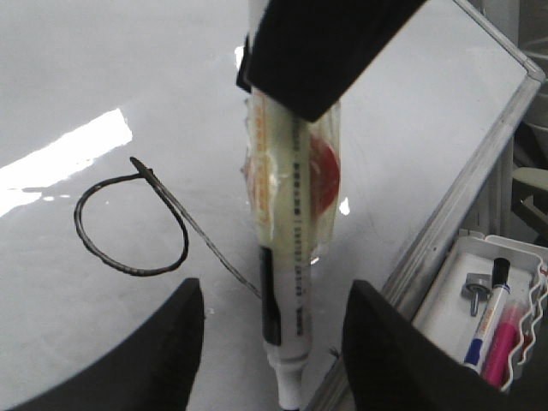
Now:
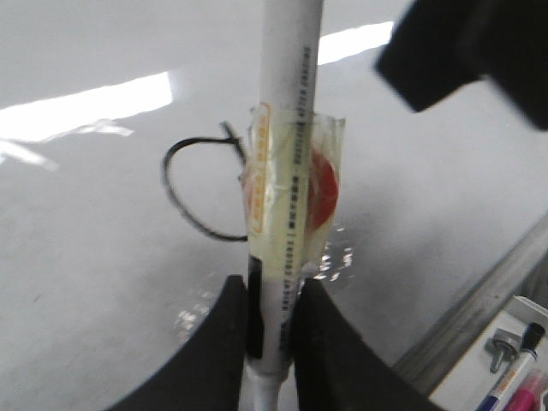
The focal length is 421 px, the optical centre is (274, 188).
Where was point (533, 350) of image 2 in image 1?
[504, 284]
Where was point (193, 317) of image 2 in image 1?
hidden
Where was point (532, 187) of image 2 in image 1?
[453, 136]
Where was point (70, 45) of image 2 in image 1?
out of view
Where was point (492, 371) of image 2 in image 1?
[472, 315]
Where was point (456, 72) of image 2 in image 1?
moved
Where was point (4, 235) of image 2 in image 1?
out of view
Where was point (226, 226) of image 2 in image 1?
[150, 260]
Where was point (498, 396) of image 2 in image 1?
[481, 337]
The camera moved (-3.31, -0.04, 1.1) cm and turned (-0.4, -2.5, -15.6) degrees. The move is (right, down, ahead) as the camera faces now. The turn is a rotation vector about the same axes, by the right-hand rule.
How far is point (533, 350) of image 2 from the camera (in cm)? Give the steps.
Match in image 1: (504, 284)
Lens distortion: small
Corrected for the turn = (504, 284) rotated by (0.4, 2.5, 15.6) degrees = (493, 345)
Shift in x = 493 - 533 = -40 px
Pixels from centre = 493 - 274 = 219 px
Depth = (focal length * move right - pixels from centre * move ahead) / shift = (421 * (-3.31) - 219 * 1.1) / (-40) = (-1393.51 - 240.9) / (-40) = -1634.41 / (-40) = 40.9 cm
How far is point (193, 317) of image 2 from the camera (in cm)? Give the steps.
Match in image 1: hidden, so can't triangulate
Depth: about 16.3 cm
